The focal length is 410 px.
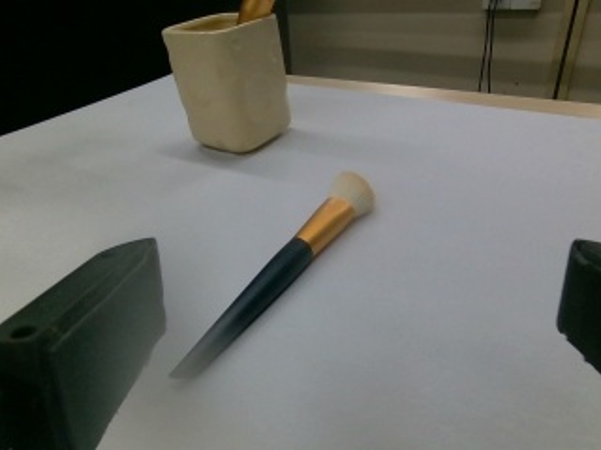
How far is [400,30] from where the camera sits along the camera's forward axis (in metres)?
1.451

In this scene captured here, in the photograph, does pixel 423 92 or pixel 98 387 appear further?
pixel 423 92

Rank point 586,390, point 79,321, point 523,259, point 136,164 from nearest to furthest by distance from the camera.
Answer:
1. point 79,321
2. point 586,390
3. point 523,259
4. point 136,164

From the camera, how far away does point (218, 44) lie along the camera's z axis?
32.4cm

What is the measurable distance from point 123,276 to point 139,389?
138 millimetres

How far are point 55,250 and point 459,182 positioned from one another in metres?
0.293

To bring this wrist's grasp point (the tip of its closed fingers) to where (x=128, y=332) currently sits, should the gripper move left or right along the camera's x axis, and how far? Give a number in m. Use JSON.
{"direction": "left", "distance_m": 0.046}

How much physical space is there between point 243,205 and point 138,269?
0.233m

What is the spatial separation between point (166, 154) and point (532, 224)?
327 mm

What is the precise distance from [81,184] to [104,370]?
352mm

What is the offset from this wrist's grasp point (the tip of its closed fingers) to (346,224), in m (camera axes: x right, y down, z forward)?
(0.015, -0.007, 0.151)

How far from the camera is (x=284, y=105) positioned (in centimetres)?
39.5

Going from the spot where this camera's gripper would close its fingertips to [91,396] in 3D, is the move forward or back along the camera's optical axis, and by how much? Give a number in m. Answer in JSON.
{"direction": "back", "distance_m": 0.045}

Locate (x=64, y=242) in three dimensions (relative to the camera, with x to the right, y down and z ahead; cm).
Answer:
(-16.8, 1.3, 29.9)

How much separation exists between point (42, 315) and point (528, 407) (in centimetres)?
16.9

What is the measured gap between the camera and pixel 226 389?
0.184 metres

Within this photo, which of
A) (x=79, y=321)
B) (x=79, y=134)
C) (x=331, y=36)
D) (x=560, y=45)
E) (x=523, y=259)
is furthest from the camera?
(x=331, y=36)

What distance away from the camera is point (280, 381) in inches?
7.18

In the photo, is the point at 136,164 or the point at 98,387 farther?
the point at 136,164

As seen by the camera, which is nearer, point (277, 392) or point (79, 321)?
point (79, 321)

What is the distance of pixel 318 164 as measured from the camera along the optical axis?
0.351 m

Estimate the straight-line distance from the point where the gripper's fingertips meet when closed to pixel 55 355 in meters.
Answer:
0.073

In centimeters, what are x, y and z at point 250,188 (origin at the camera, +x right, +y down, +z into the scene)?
(-4.0, -3.0, 33.1)

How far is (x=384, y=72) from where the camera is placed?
1.572 metres

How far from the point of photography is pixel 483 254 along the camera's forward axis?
231 millimetres

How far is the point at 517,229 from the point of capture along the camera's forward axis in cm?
24.5

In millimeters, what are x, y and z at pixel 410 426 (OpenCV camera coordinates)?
(43, 79, 157)
